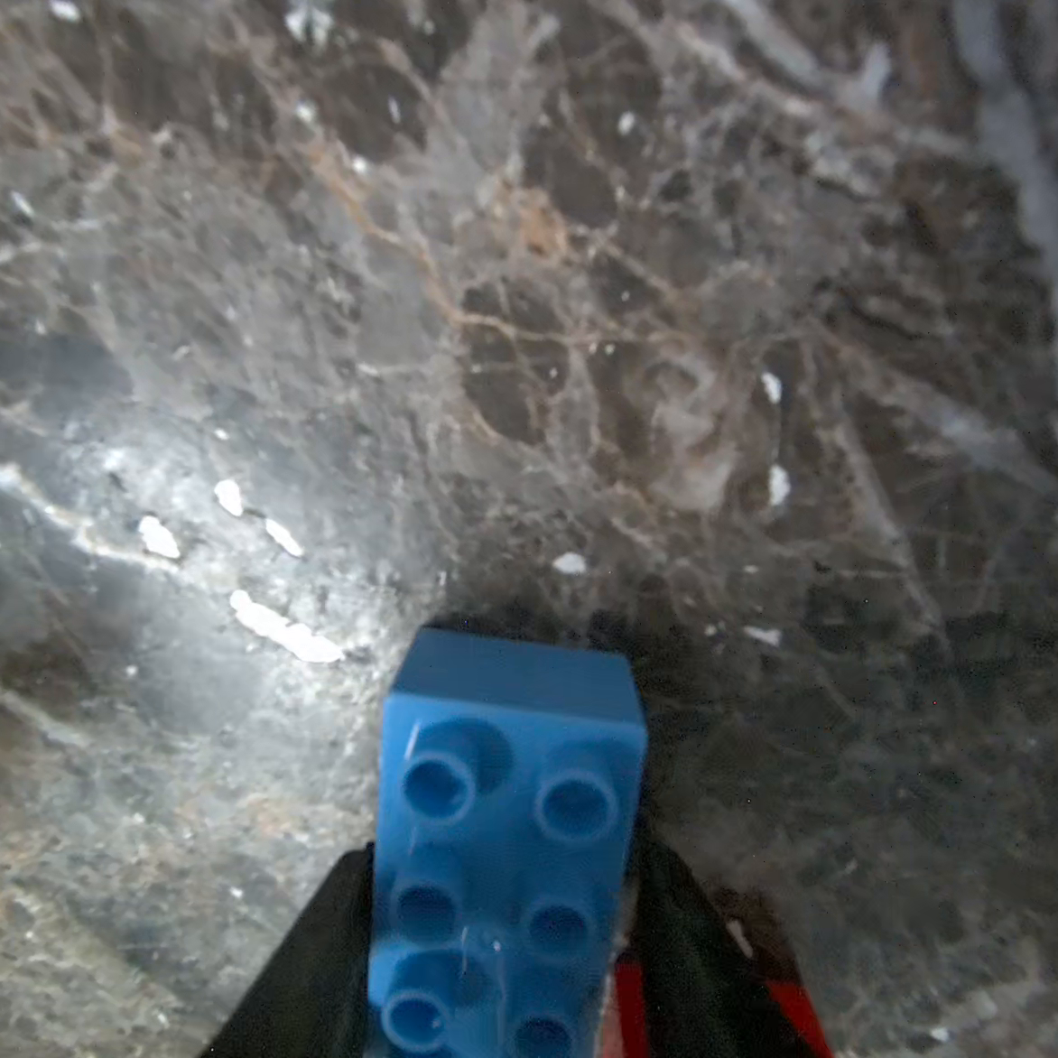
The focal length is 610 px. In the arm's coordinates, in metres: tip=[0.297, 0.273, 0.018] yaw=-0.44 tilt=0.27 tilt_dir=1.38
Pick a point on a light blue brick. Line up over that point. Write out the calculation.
Light blue brick: at (507, 819)
Spot straight below the gripper: (500, 878)
Offset right in the image ≈ 0.002 m
Offset up in the image ≈ 0.017 m
Image right, in the arm's axes = (cos(yaw), sin(yaw)) = (cos(-0.44), sin(-0.44)) = (0.905, -0.426)
Image up, in the arm's axes = (-sin(yaw), cos(yaw)) = (0.426, 0.905)
Move = offset right × image right + offset up × image up = 0.002 × (0.905, -0.426) + 0.017 × (0.426, 0.905) = (0.009, 0.015) m
Goal = tip + move = (0.297, 0.273) + (0.009, 0.015) = (0.306, 0.288) m
Distance to move = √(0.009² + 0.015²) = 0.017 m
Lined up already (within 0.02 m)? 0.017 < 0.02, so yes
